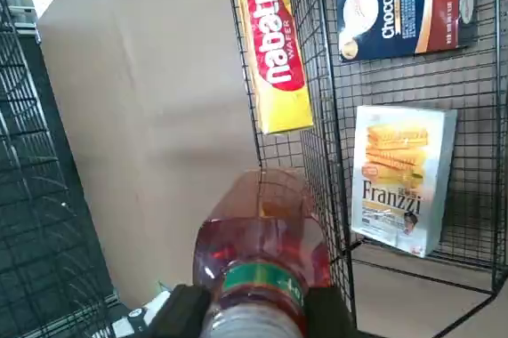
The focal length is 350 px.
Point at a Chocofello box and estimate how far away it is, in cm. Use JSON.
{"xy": [392, 14], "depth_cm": 31.3}
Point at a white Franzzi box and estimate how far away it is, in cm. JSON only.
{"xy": [404, 143], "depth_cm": 35.3}
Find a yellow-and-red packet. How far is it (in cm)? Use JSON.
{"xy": [273, 54], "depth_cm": 22.4}
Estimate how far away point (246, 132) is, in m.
0.60
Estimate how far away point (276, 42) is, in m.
0.22
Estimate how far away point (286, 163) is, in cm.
55.2
